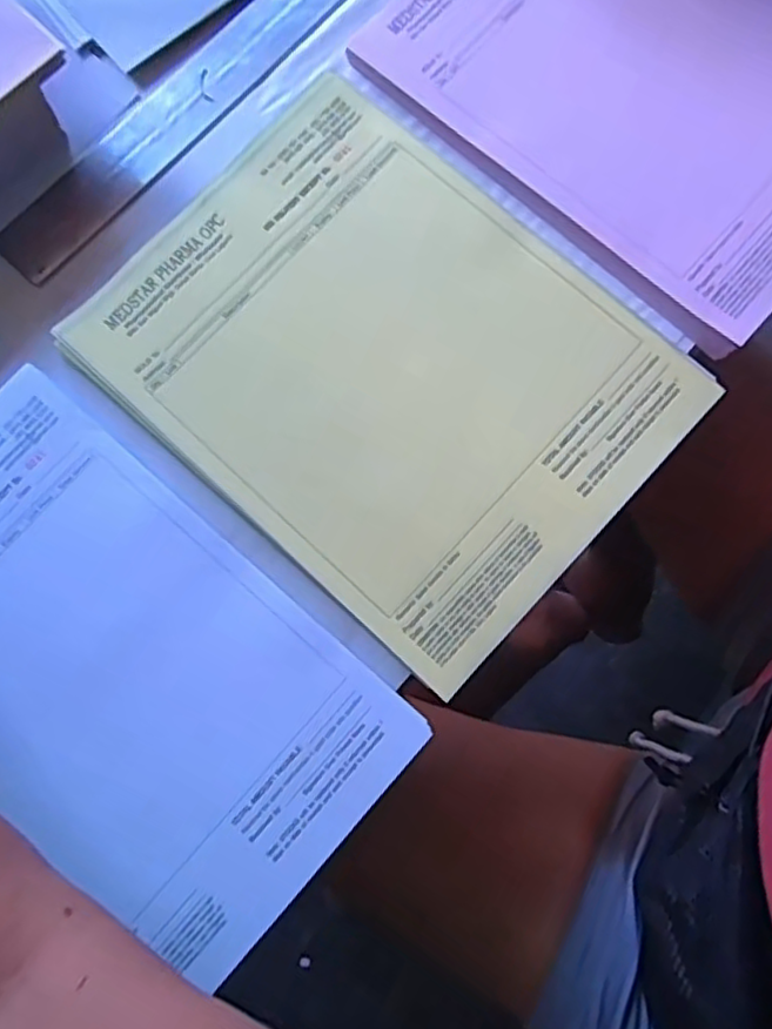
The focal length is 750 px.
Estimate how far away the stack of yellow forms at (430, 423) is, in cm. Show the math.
Opposite edges: (203, 192), (587, 547)
Actual size ≈ 27.8 cm
Size in the image = √((587 - 203)² + (547 - 192)²) = 523 px
Distance = focal length × actual size / size in the image = 750 × 27.8 / 523 = 39.9 cm
